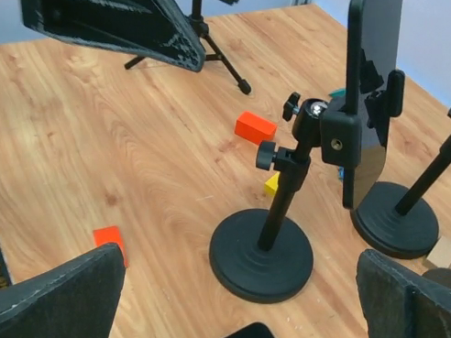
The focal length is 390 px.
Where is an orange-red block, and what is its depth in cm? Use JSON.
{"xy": [254, 129], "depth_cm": 52.6}
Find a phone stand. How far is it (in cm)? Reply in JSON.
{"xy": [259, 244], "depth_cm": 40.8}
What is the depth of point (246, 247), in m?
0.410
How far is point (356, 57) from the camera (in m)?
0.216
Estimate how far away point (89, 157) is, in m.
0.472
